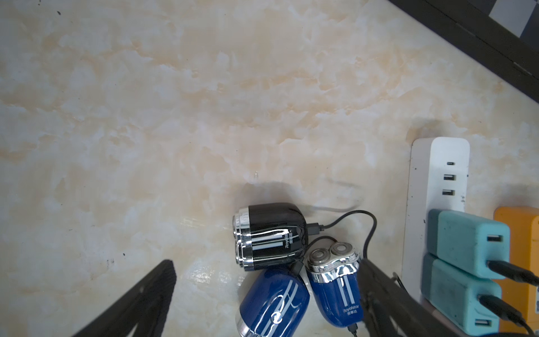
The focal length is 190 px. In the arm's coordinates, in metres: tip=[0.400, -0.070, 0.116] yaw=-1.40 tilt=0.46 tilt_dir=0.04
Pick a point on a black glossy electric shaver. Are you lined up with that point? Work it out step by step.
Black glossy electric shaver: pixel (271, 236)
Going straight down, the gripper lands at: (261, 223)
Error right in the picture ≈ 0.009 m
Error up in the picture ≈ -0.011 m
Picture right, in the arm's axes = (cos(yaw), sin(yaw)) = (cos(-1.40), sin(-1.40)) = (0.170, -0.985)
Picture up, in the arm's axes = (-sin(yaw), cos(yaw)) = (0.985, 0.170)
Move = error right × picture right + error up × picture up = 0.009 × (0.170, -0.985) + (-0.011) × (0.985, 0.170) = (-0.009, -0.011) m
Goal = tip + move = (0.400, -0.070) + (-0.009, -0.011) = (0.391, -0.081) m
Length of the move = √((-0.009)² + (-0.011)²) = 0.014 m
Lined up (within 0.02 m)? 0.014 < 0.02, so yes
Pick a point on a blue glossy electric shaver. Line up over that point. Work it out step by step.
Blue glossy electric shaver: pixel (336, 280)
Going straight down, the gripper lands at: (261, 223)
Error right in the picture ≈ 0.068 m
Error up in the picture ≈ -0.048 m
Picture right, in the arm's axes = (cos(yaw), sin(yaw)) = (cos(-1.40), sin(-1.40)) = (0.170, -0.985)
Picture up, in the arm's axes = (-sin(yaw), cos(yaw)) = (0.985, 0.170)
Move = error right × picture right + error up × picture up = 0.068 × (0.170, -0.985) + (-0.048) × (0.985, 0.170) = (-0.036, -0.075) m
Goal = tip + move = (0.400, -0.070) + (-0.036, -0.075) = (0.364, -0.145) m
Length of the move = √((-0.036)² + (-0.075)²) = 0.083 m
Lined up already (within 0.02 m)? 0.083 ≥ 0.02, so no
